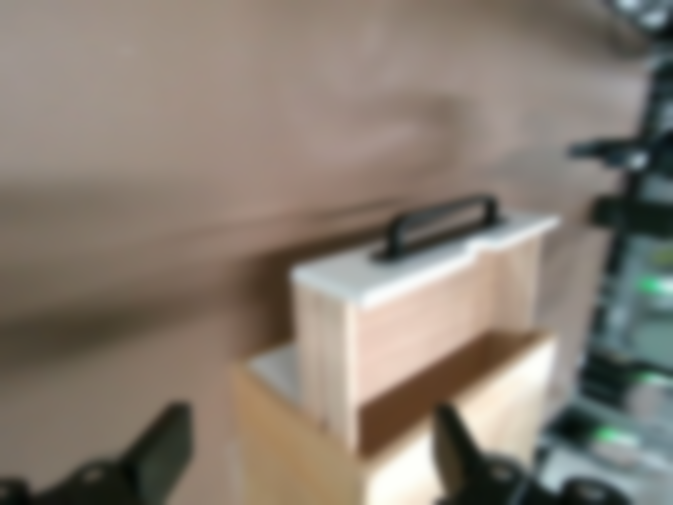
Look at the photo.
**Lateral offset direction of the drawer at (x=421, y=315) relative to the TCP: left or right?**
right

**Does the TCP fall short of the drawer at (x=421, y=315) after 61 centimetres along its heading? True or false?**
false

